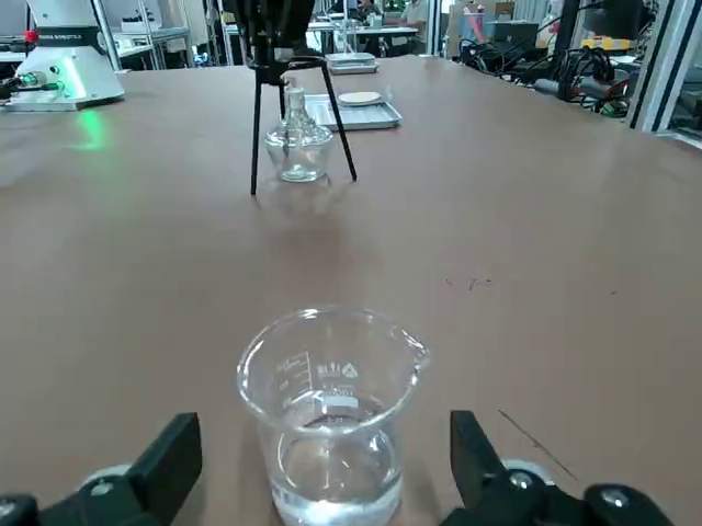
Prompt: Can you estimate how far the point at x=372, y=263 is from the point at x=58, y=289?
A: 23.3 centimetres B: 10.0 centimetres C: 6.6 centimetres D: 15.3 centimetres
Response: A

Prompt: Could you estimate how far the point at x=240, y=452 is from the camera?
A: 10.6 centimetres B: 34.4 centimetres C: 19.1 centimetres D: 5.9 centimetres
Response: C

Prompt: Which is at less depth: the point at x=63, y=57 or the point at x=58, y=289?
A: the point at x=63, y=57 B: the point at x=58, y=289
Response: B

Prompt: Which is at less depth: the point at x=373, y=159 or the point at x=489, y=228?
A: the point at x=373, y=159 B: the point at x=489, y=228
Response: B

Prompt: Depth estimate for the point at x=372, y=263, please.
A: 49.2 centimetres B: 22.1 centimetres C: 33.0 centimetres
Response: C

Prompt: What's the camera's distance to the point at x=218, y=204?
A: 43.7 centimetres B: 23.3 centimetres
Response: A

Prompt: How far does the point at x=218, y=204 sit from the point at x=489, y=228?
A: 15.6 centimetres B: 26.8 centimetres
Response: B

